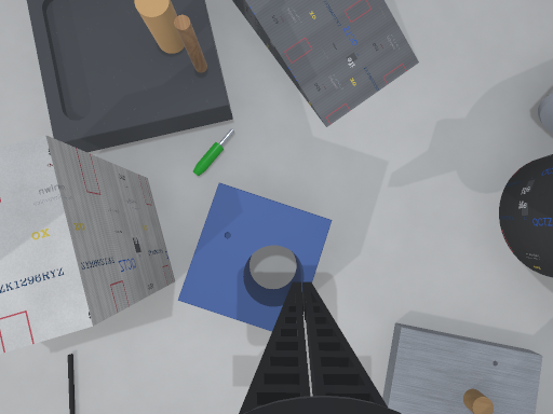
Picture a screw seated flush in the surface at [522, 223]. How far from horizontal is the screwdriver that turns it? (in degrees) Around 2 degrees.
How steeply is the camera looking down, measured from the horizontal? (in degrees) Around 86 degrees.
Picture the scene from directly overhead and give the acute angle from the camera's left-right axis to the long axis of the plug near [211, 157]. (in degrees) Around 51 degrees.
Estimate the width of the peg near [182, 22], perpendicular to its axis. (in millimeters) Around 10 mm.
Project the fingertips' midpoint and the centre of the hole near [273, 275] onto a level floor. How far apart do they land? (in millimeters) Around 16 mm.
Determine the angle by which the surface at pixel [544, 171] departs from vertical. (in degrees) Around 2 degrees.
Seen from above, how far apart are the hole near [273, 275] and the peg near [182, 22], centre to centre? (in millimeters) Around 168 mm.
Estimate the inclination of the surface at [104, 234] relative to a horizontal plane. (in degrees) Around 90 degrees.
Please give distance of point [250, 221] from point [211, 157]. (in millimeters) Around 83 mm.
